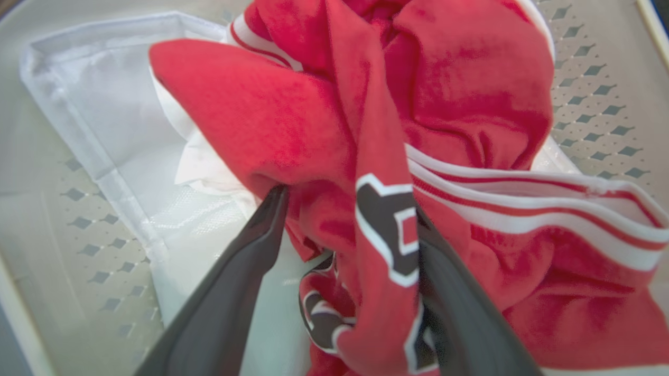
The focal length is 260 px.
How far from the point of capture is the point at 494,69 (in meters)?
0.10

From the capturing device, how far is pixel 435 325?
0.232 ft

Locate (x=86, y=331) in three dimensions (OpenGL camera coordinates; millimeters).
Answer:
(-94, -55, -94)

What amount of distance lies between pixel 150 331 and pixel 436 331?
0.13 metres

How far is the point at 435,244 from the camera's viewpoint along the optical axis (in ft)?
0.25

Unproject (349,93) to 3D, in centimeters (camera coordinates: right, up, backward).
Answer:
(0.5, 3.1, -8.2)

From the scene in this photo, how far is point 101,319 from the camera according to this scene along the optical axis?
101mm

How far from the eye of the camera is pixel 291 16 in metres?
0.09

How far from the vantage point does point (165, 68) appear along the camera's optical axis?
8.3cm

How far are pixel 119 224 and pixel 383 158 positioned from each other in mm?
131

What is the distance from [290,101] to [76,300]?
112 mm

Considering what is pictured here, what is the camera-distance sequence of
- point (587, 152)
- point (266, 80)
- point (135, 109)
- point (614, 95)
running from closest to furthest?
point (266, 80)
point (135, 109)
point (614, 95)
point (587, 152)

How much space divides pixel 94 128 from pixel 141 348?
0.10 meters

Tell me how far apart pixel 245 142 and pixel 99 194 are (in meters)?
0.08

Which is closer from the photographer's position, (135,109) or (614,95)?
(135,109)

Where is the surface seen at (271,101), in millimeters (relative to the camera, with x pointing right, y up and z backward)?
(-21, 30, -86)

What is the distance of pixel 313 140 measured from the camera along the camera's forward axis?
3.45 inches

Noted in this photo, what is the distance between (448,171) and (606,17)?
0.402 feet

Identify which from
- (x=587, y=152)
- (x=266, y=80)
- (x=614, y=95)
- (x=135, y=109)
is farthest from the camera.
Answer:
(x=587, y=152)

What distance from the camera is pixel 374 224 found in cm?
7.3

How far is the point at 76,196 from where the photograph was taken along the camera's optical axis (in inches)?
4.08

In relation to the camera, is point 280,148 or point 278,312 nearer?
point 280,148
